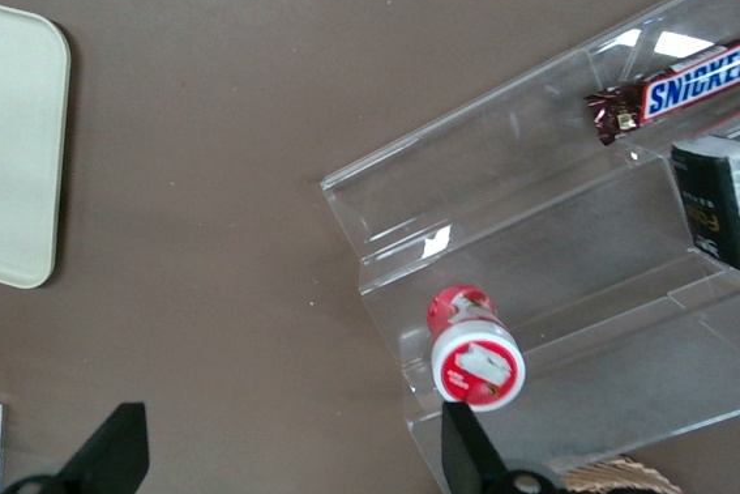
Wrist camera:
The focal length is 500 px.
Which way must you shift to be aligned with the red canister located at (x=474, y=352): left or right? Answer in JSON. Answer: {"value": "right"}
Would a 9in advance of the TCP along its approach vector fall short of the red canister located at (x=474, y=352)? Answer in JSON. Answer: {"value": false}
